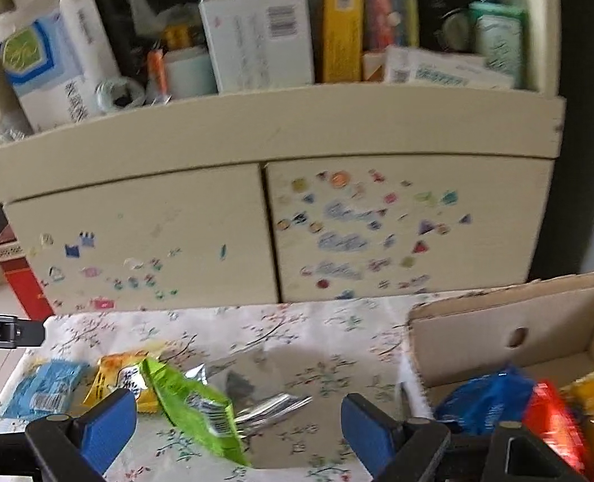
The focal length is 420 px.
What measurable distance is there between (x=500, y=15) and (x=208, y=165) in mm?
297

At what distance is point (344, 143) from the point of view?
13.04 inches

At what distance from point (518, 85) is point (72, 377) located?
0.484 metres

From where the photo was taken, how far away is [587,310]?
0.279m

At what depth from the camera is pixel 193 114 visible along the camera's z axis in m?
0.315

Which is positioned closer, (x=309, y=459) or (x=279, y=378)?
(x=309, y=459)

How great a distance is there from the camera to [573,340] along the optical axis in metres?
0.292

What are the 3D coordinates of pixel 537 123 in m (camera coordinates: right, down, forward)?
(0.213, -0.109, 0.316)

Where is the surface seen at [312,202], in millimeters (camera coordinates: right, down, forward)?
(13, -33, 358)

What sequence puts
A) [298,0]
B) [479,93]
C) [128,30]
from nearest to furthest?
[298,0], [479,93], [128,30]

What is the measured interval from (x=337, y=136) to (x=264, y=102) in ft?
0.205

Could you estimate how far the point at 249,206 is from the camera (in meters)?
0.359

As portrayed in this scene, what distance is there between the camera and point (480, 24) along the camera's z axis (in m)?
0.320

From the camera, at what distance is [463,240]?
37.9 centimetres

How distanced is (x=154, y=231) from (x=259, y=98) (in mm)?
156

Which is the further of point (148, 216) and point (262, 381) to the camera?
point (148, 216)

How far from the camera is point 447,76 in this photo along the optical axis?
31.3cm
